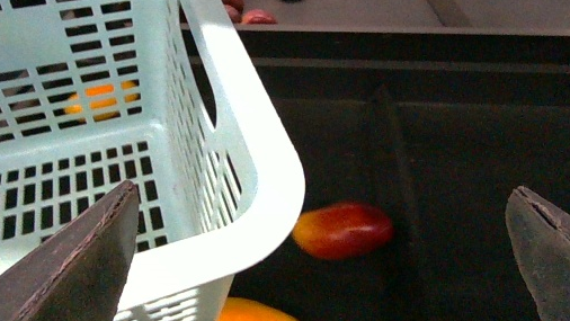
1. The reddish mango near column 345, row 230 doesn't move. Which way, right or left, does the basket near column 251, row 162 need to travel in the image to reach it? Answer in JSON.
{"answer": "right"}
2. Advancing 4 centimetres: do the gripper fingertips stop short of the basket near column 251, row 162? Answer in JSON.
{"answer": true}
3. In this photo, which way must the reddish mango near column 345, row 230 travel vertically to reach the basket near column 251, row 162: up or down? Answer in JSON.
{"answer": "up"}
4. hey, quick one: if someone slid the basket near column 251, row 162 over to the reddish mango near column 345, row 230, would it be getting closer to the camera or farther from it? Answer in JSON.
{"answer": "farther"}
